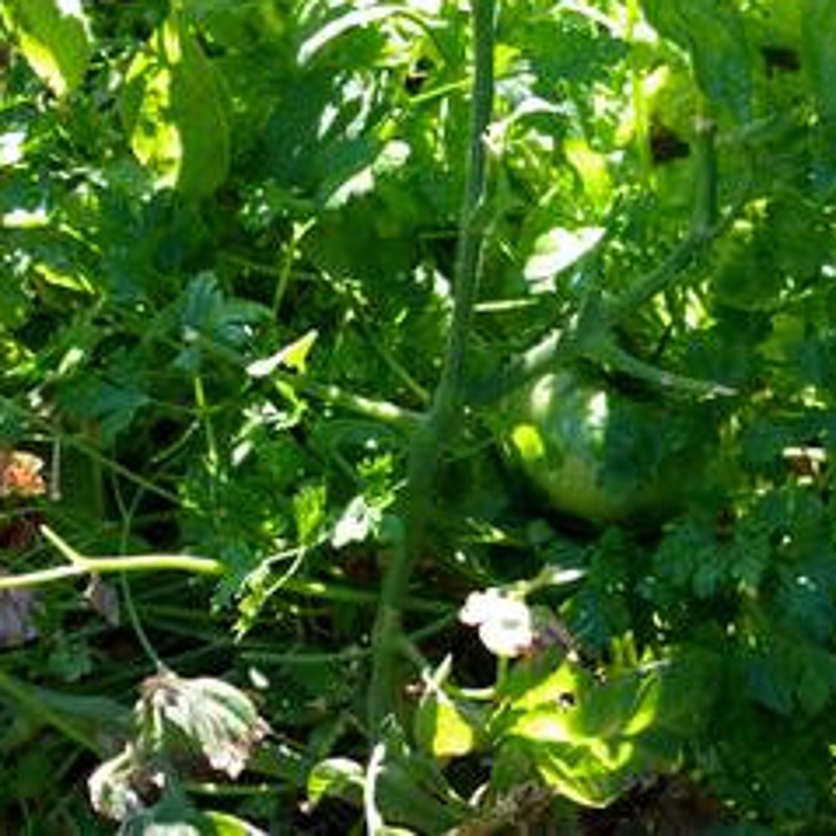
Estimate depth: the plant stem seen at x=452, y=365. Answer in a sentence.
It's 1.26 meters away.

Tell me how far into the scene the tomato fruit sits, measured from the camera. Tell me briefly.
Somewhere near 1.30 meters.

Measure the tomato fruit for me, longest side. Tell me briefly.
Around 0.06 meters long.

